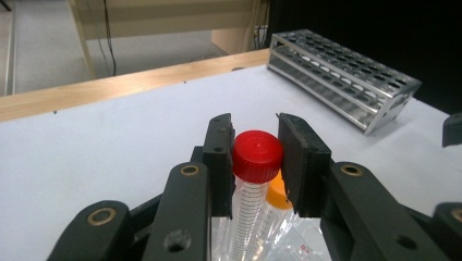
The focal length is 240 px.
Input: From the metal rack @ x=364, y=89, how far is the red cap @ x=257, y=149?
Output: 12.7 in.
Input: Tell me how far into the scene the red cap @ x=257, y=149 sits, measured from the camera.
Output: 4.0 in.
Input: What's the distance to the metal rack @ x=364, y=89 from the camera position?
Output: 13.9 in.
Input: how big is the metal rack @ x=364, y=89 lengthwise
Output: 9.9 in.
